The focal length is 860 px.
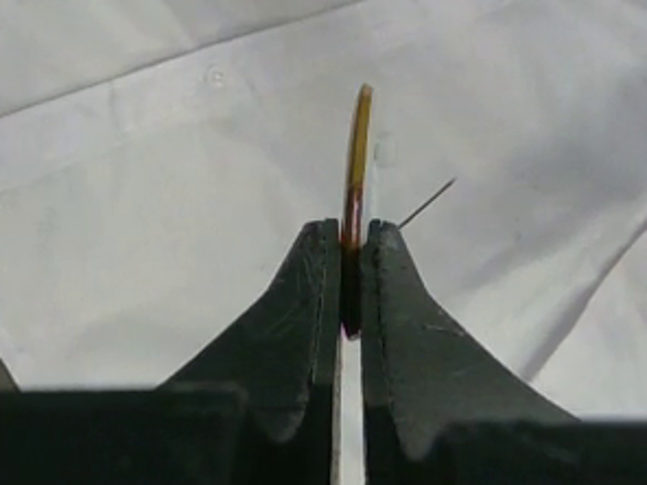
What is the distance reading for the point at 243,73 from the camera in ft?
1.29

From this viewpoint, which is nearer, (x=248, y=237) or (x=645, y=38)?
(x=248, y=237)

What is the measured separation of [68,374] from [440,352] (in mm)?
304

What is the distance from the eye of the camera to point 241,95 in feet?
1.29

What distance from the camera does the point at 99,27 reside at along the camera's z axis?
36.3 centimetres

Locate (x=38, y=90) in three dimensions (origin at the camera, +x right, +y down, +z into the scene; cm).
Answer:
(-11.9, -6.4, 35.4)

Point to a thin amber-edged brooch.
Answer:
(359, 143)

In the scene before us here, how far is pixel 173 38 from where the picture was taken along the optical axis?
14.86 inches

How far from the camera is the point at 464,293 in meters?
0.45

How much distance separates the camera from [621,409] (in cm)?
50.4

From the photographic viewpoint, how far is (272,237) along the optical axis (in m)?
0.40

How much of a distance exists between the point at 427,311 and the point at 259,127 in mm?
304

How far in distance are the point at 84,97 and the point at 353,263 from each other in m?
0.27

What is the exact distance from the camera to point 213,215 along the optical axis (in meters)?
0.39

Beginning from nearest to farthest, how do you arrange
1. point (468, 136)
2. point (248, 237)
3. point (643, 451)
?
point (643, 451)
point (248, 237)
point (468, 136)

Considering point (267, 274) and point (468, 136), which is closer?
point (267, 274)

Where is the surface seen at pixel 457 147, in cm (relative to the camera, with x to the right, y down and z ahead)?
(7.1, -5.0, 44.5)

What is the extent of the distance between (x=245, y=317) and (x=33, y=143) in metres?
0.28
